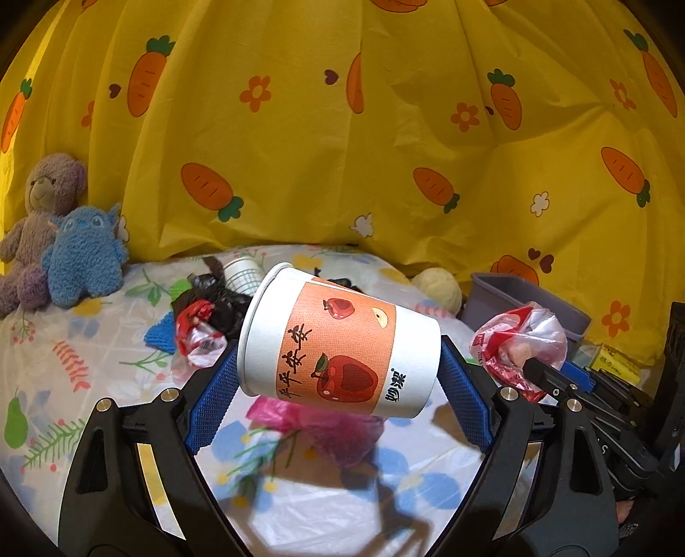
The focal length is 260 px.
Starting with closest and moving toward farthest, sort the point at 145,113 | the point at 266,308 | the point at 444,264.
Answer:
the point at 266,308
the point at 145,113
the point at 444,264

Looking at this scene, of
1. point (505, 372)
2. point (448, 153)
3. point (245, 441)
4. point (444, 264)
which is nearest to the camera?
point (505, 372)

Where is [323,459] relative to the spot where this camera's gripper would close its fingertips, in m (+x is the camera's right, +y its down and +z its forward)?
(-0.014, 0.125, 0.052)

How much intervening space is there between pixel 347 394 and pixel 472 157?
0.728m

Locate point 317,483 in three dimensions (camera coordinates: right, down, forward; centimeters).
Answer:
(-1.8, 17.0, 16.0)

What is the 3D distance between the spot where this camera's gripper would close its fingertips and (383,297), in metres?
0.338

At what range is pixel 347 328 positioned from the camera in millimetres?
99

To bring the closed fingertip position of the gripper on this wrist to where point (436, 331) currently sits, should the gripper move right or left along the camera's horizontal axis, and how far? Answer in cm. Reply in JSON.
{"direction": "right", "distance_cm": 4.3}

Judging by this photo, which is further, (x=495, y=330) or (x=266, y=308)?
(x=495, y=330)

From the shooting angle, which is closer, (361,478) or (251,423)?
(361,478)

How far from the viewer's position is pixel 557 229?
46.2 cm

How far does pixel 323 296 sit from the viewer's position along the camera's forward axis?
0.350 ft

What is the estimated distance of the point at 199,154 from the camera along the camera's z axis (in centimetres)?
44.2

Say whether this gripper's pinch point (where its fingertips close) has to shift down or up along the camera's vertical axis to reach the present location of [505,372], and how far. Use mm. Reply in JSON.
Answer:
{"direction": "down", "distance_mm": 41}

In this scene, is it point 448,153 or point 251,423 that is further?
point 448,153

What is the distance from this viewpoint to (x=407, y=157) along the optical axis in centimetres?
59.4

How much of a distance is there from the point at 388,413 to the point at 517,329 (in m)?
0.125

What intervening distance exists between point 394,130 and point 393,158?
72 millimetres

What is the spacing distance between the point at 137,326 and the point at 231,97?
461mm

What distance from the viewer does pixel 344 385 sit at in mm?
95

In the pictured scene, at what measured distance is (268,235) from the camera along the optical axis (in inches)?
21.98

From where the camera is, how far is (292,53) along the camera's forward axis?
35.5cm

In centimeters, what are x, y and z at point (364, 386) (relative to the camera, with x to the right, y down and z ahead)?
(1.0, 4.4, 9.5)

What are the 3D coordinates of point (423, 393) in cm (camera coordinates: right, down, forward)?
(3.5, 5.1, 9.7)

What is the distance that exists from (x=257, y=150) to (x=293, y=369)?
0.493m

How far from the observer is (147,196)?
0.357 meters

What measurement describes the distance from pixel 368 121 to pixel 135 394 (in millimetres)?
606
